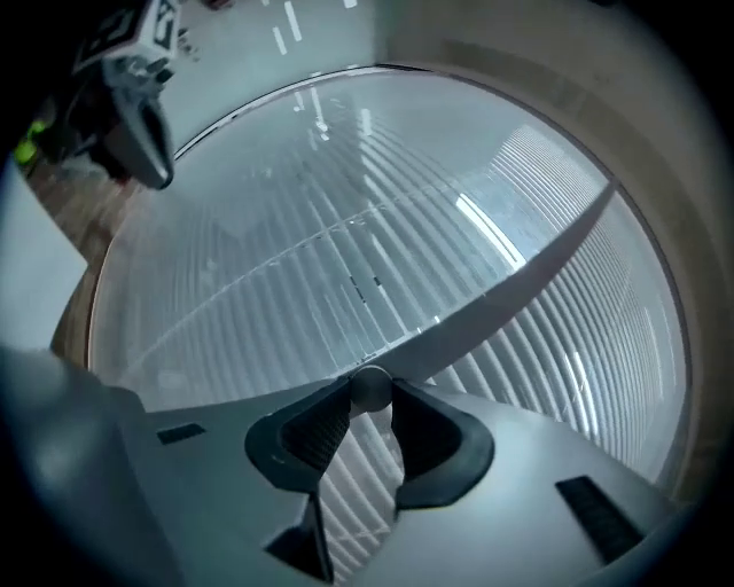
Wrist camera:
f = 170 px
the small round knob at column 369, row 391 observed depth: 4 inches
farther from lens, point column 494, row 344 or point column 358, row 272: point column 358, row 272
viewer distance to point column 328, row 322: 6 inches
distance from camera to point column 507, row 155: 9 inches
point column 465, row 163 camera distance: 9 inches
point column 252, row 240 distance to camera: 8 inches
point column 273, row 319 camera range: 6 inches
